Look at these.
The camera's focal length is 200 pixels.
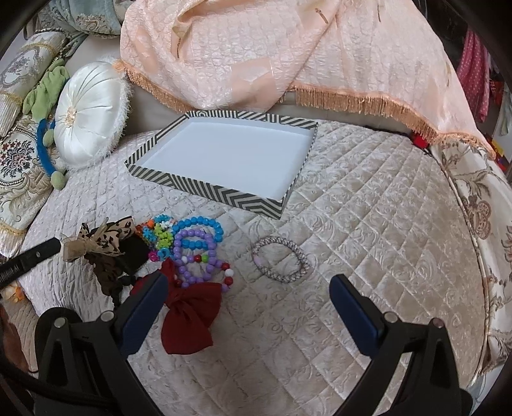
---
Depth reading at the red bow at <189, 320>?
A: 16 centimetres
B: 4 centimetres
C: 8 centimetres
A
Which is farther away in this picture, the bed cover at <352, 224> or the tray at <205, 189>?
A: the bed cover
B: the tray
B
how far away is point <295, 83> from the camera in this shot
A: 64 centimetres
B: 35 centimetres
B
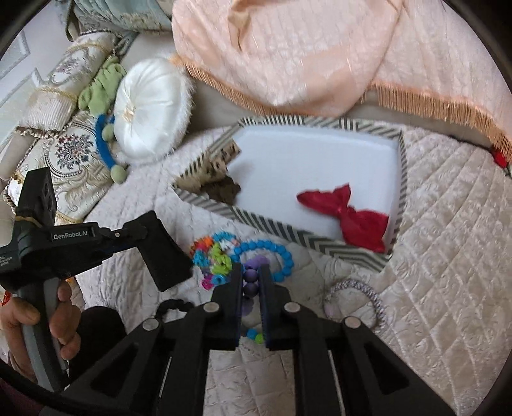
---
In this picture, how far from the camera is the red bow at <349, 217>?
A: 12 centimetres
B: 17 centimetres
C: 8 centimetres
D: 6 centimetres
B
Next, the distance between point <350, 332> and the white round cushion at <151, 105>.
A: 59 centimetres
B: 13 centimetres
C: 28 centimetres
A
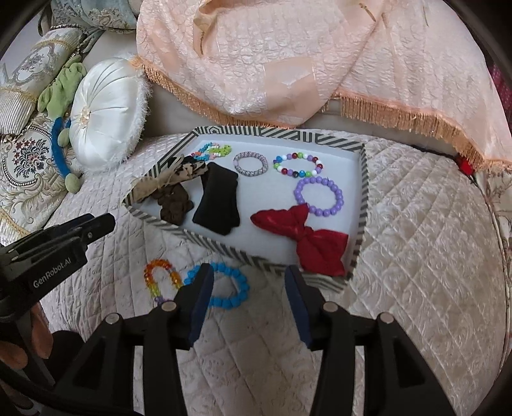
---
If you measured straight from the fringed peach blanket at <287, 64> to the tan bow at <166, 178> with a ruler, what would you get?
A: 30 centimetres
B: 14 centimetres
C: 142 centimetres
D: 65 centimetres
A
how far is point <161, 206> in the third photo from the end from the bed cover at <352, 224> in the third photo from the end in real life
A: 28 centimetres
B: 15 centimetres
A
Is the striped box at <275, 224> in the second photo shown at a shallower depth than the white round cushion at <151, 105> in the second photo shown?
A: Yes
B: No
A
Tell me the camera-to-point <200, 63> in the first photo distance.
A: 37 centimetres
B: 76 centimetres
A
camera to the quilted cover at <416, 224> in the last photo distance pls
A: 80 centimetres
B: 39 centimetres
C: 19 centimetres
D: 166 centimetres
C
